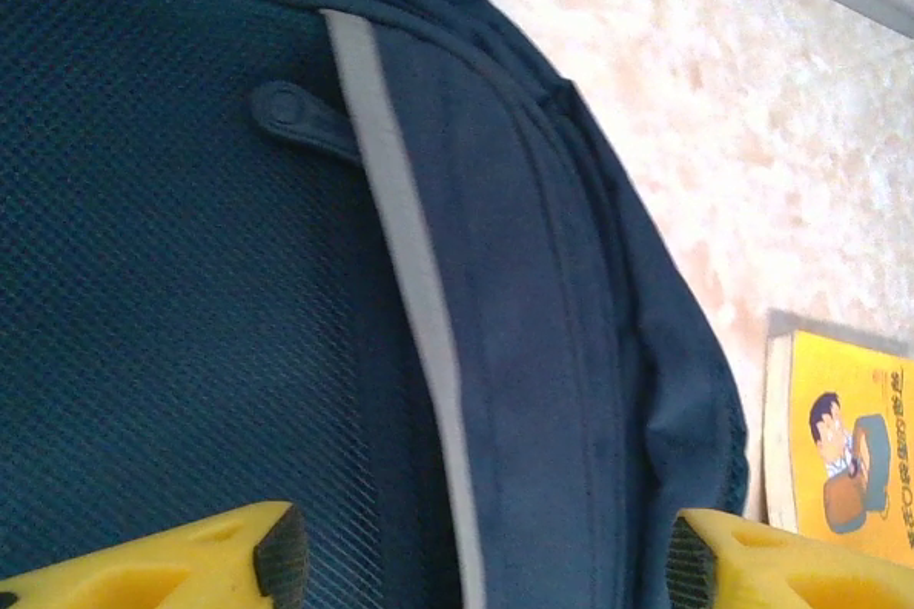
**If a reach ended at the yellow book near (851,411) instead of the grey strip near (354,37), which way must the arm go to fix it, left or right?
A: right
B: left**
B

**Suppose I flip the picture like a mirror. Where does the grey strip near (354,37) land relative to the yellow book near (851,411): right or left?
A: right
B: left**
A

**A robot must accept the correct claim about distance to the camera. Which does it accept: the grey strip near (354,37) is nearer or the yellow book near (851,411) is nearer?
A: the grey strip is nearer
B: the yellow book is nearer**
A

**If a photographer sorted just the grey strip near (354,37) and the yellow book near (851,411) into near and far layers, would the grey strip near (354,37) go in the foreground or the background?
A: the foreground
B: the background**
A

